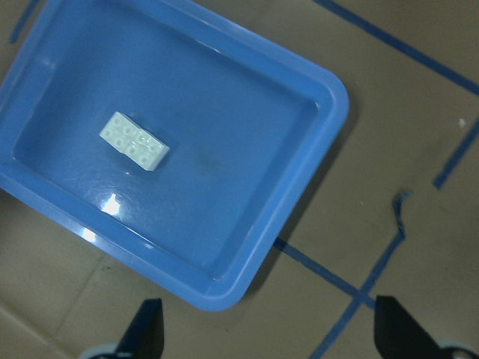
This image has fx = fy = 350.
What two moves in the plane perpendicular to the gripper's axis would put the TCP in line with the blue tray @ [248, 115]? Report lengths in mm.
Left by 5 millimeters, then up by 107 millimeters
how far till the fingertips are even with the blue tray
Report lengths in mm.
219 millimeters
